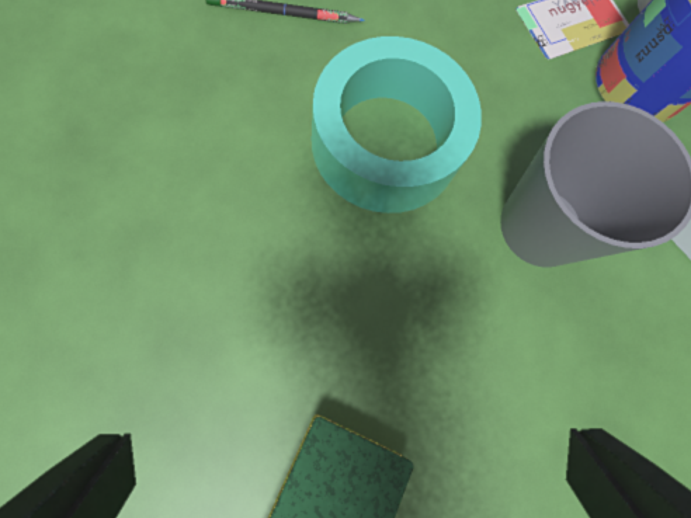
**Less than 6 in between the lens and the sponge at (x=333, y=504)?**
No

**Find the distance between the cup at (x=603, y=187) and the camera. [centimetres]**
33.6 cm

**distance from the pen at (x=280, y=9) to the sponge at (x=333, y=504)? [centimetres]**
34.5 cm

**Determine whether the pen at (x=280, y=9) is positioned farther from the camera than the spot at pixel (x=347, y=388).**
Yes

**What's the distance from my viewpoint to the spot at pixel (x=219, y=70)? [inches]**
14.8 in

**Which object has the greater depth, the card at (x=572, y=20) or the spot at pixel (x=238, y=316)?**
The card at (x=572, y=20)

